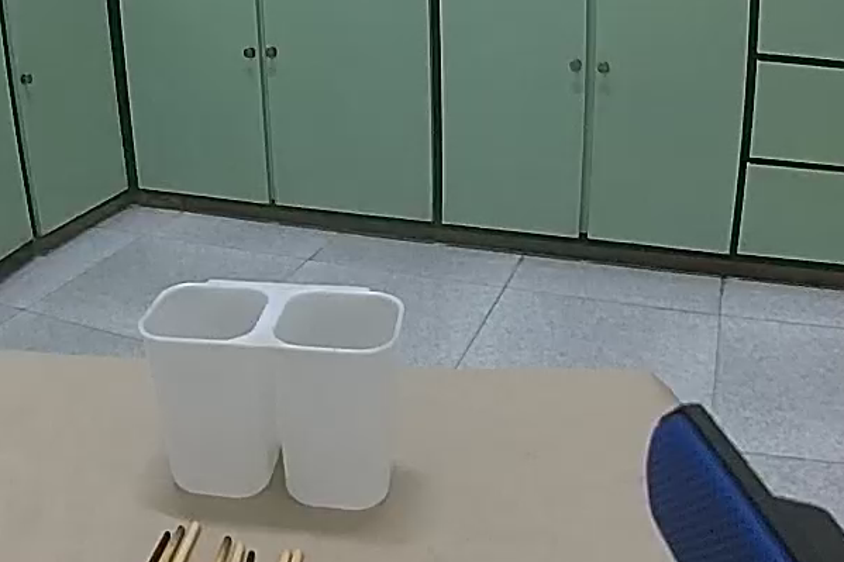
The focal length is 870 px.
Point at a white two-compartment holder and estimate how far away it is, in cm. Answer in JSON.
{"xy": [255, 365], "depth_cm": 48.7}
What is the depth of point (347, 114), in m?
2.155
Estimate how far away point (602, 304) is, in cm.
177.1
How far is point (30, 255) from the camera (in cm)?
219.7
